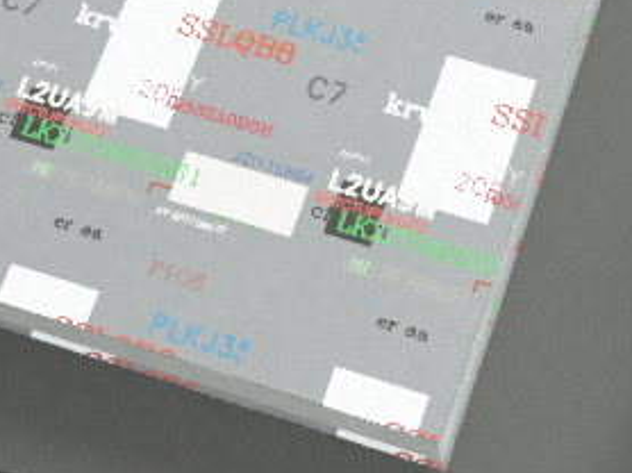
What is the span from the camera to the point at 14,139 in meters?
0.492

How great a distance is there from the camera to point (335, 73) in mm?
488

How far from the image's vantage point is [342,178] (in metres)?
0.479

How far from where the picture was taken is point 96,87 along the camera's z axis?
495mm

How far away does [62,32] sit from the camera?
50.1cm

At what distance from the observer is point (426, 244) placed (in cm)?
47.0
